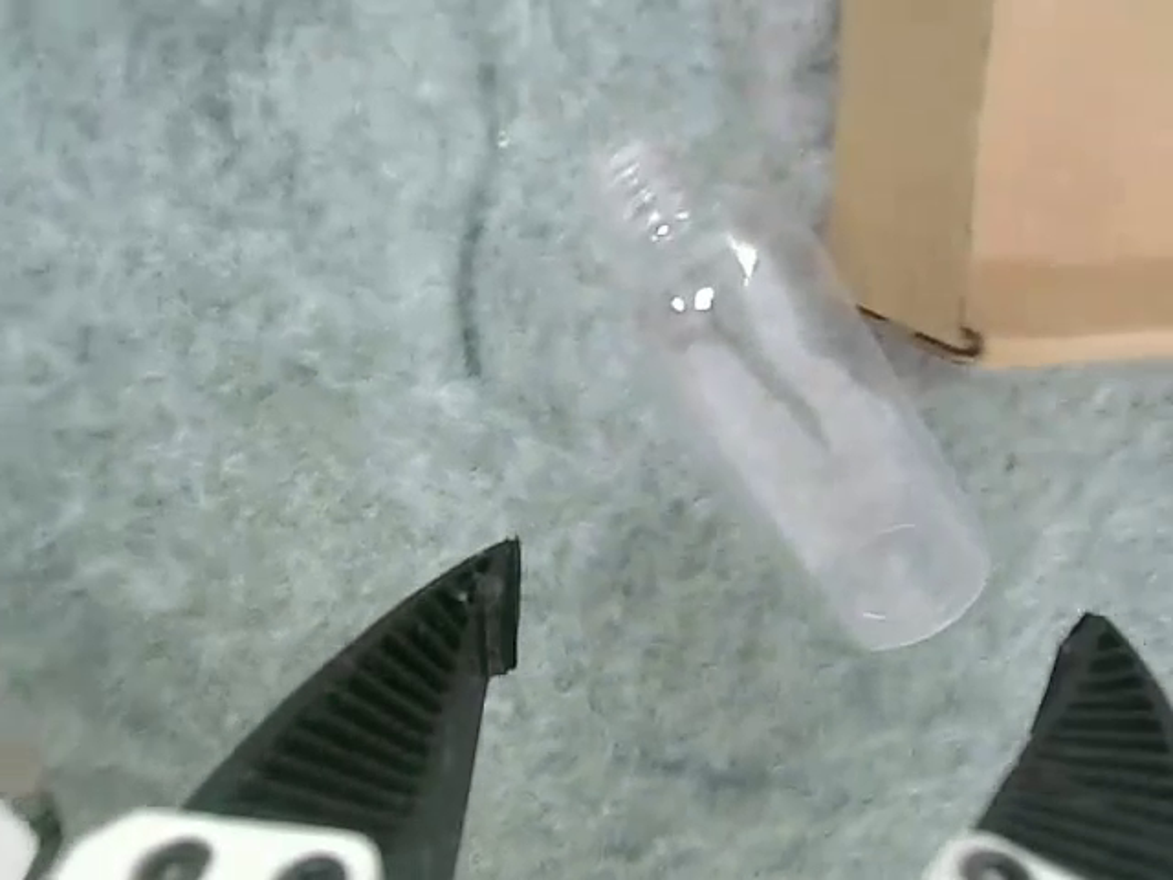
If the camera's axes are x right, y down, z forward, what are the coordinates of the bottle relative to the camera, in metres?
0.040, -0.013, 0.186
